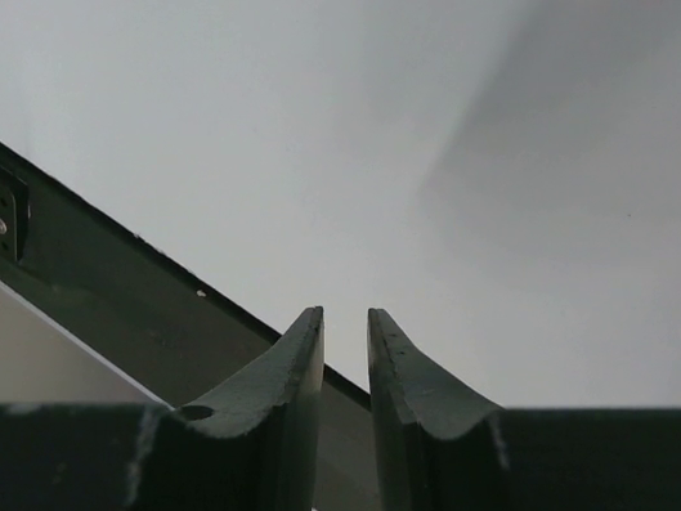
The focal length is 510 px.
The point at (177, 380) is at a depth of 35.2 centimetres.
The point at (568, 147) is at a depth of 17.8 centimetres.
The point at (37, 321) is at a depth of 40.0 centimetres.
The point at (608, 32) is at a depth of 15.7 centimetres.
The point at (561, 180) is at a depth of 18.4 centimetres.
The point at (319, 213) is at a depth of 23.7 centimetres.
